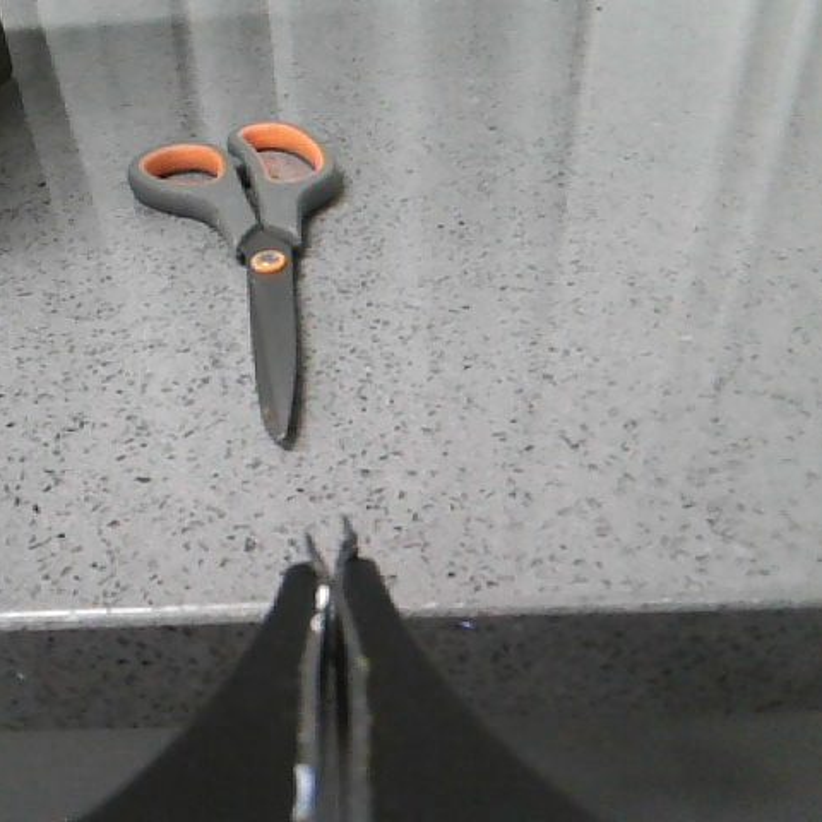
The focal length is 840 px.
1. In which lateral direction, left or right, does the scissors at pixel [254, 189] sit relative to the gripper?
Left.
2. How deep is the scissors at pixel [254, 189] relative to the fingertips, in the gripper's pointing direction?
8.6 in.
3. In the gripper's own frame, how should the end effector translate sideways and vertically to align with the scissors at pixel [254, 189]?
1.0 in left, then 1.3 in up.
